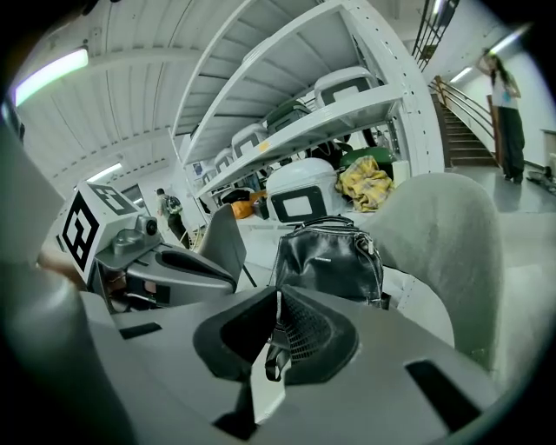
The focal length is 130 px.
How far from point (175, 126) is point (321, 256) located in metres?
1.87

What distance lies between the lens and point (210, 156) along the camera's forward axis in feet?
4.92

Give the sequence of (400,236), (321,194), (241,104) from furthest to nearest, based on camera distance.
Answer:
(241,104), (321,194), (400,236)

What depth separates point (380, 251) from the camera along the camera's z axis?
13.20 inches

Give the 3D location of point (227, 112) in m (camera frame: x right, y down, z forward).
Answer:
(-0.376, -0.808, 0.761)

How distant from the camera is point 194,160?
1.37 metres

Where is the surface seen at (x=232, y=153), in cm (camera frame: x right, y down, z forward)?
(-41.7, -62.6, 107.3)

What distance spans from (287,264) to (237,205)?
2.483 ft

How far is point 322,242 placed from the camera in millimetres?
308

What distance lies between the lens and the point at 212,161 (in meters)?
1.52

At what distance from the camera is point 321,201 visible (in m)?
0.48

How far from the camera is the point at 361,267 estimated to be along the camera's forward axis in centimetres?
25.3

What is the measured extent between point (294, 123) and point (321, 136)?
0.54 m

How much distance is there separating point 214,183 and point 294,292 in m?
1.14

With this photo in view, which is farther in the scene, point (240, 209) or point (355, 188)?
point (240, 209)

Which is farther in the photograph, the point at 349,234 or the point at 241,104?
the point at 241,104

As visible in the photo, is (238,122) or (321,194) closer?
(321,194)

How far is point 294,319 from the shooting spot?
85 mm

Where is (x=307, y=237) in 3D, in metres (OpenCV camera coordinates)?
(0.072, 0.038, 0.326)

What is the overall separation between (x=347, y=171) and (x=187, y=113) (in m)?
1.62

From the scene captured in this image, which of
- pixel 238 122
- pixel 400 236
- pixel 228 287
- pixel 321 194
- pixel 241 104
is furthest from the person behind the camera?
pixel 238 122

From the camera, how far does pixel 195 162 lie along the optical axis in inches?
57.30

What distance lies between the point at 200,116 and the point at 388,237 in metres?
1.98
